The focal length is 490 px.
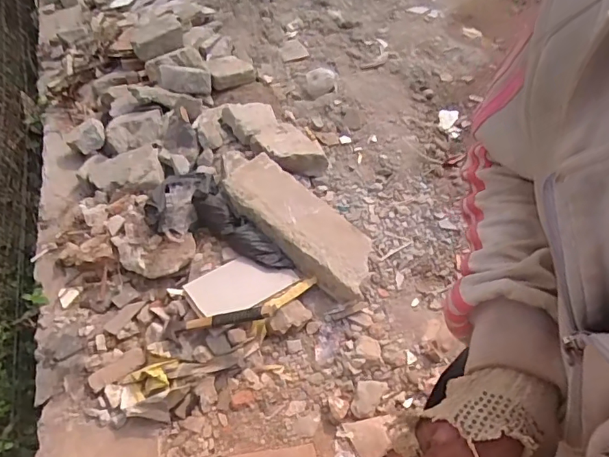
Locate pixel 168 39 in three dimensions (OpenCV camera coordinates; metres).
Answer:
(-0.721, -0.999, 2.593)

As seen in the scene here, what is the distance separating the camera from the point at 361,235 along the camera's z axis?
1.788 m

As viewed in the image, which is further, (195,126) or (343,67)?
(343,67)

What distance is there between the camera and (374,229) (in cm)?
183.4

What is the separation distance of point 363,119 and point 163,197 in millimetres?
1019

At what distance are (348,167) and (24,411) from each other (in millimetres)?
1549

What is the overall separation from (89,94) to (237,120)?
958 mm

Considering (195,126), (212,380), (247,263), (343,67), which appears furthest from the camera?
(343,67)

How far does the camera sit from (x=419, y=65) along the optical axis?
107.56 inches

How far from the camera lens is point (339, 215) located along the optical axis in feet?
6.030

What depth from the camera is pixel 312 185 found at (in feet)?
6.273

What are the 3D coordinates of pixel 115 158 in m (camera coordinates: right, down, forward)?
(-0.794, -0.294, 2.059)

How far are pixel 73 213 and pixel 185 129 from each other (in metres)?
0.567

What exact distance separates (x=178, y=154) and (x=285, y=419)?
1170mm

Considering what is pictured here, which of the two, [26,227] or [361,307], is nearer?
[361,307]

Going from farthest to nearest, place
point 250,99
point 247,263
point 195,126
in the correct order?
point 250,99 → point 195,126 → point 247,263

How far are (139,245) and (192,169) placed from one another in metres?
0.463

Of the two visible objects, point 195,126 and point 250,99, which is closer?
point 195,126

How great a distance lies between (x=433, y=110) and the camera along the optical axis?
2407 mm

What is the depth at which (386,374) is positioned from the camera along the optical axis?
4.832 ft

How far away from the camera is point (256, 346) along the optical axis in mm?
1549

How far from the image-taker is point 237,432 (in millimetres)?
1410

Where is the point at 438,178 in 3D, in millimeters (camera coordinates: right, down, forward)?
(562, -208, 2052)
